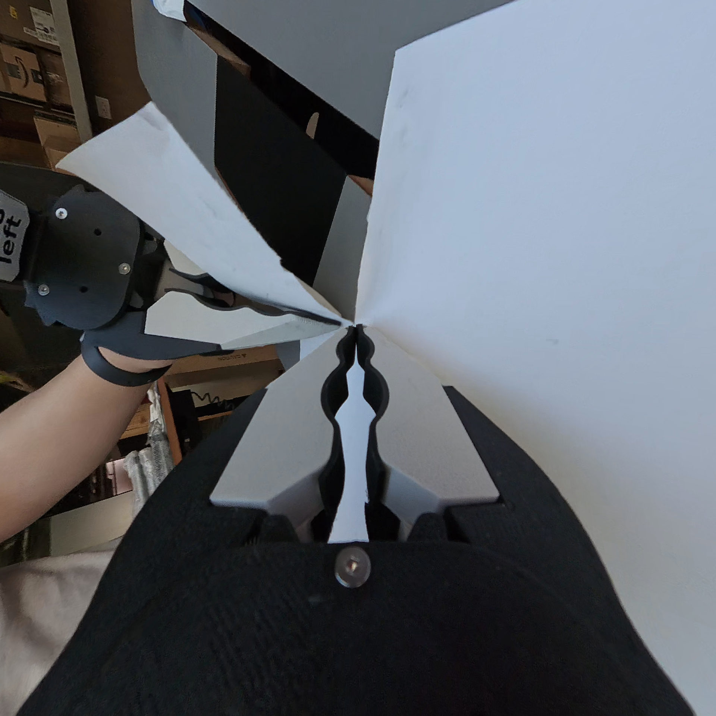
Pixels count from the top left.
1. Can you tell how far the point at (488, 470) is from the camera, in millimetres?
71 mm
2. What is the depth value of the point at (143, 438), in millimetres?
3277 mm
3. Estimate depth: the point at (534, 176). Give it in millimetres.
87 mm
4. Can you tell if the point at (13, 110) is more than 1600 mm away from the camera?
yep
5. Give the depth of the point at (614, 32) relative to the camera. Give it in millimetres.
70 mm
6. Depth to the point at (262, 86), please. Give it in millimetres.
226 mm
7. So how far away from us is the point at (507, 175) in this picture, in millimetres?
93 mm
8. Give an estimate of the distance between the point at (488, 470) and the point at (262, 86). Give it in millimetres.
297 mm
